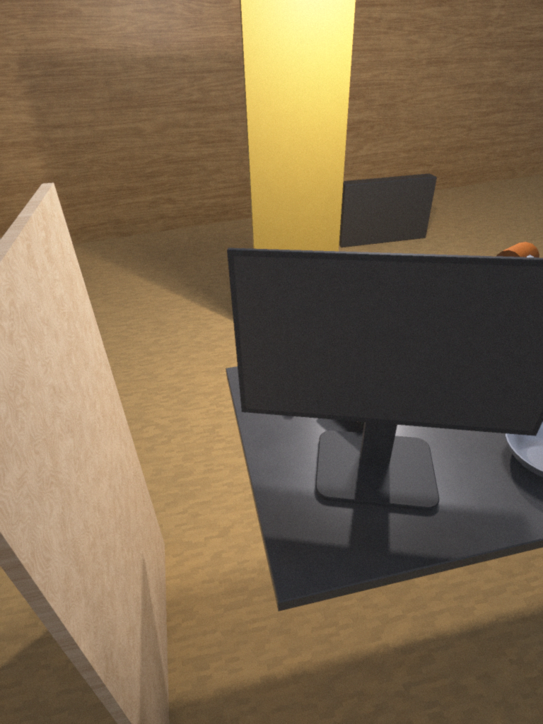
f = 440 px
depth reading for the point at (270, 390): 0.8 meters
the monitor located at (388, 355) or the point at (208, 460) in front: The monitor located at (388, 355)
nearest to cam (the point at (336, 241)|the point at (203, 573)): The point at (203, 573)
